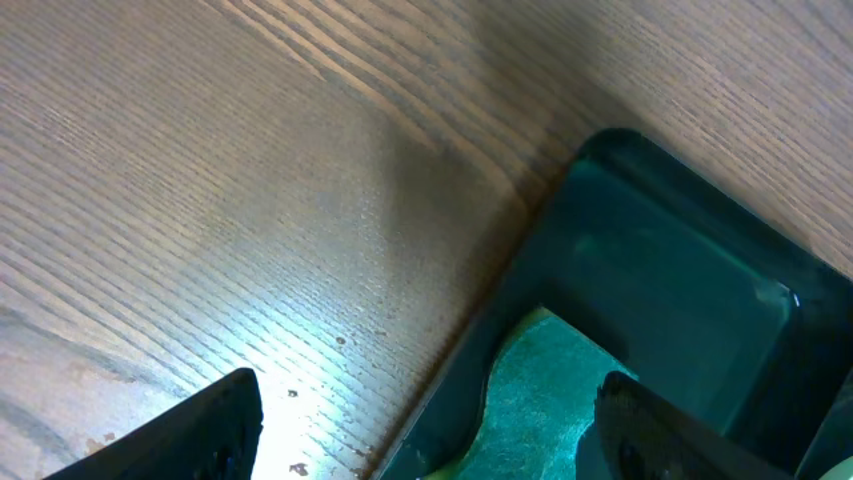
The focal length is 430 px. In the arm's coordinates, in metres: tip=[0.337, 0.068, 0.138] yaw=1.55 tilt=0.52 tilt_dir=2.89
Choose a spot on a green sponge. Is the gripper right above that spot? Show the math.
Green sponge: pixel (552, 367)
Where the gripper would land: (393, 312)
Gap right in the picture ≈ 0.081 m
Gap up in the picture ≈ -0.025 m
Picture right, in the arm's axes = (cos(yaw), sin(yaw)) = (cos(1.55), sin(1.55)) = (0.021, 1.000)
Picture up, in the arm's axes = (-sin(yaw), cos(yaw)) = (-1.000, 0.021)
Move = gap right × picture right + gap up × picture up = 0.081 × (0.021, 1.000) + (-0.025) × (-1.000, 0.021) = (0.027, 0.080) m
Target = tip + move = (0.337, 0.068) + (0.027, 0.080) = (0.364, 0.148) m
Length of the move = √(0.027² + 0.080²) = 0.084 m
Lined up (within 0.02 m)? 0.084 ≥ 0.02, so no
